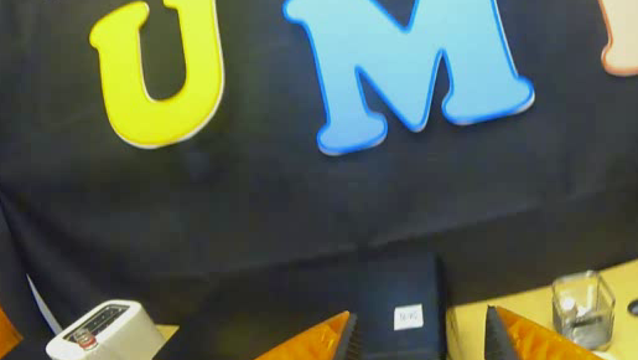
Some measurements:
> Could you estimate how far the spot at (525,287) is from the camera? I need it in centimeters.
58.1 cm from the camera.
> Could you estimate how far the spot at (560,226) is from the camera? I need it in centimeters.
Its depth is about 52.5 cm.
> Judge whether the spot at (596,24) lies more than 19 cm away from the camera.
Yes.
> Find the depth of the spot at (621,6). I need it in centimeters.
That's 40.1 cm.
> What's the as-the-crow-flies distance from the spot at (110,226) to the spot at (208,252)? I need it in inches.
The distance is about 8.7 in.
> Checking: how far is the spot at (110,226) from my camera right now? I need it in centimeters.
Roughly 69.0 cm from the viewpoint.
